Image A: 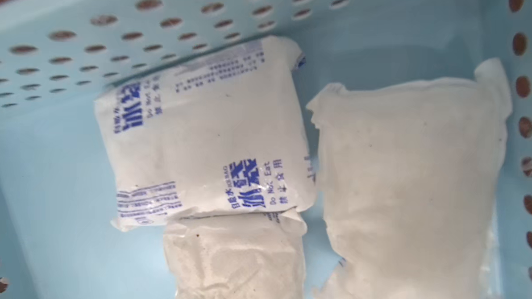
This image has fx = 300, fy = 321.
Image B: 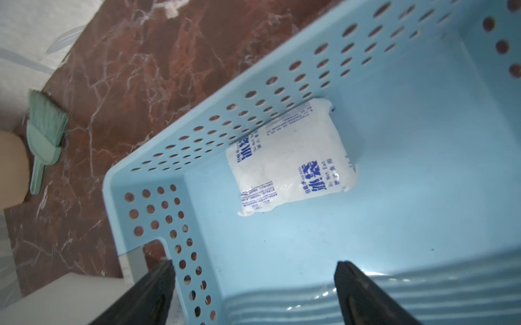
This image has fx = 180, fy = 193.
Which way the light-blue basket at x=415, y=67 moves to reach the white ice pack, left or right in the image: left.
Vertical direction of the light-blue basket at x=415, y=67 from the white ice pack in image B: up
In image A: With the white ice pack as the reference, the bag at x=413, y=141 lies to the right in the picture.
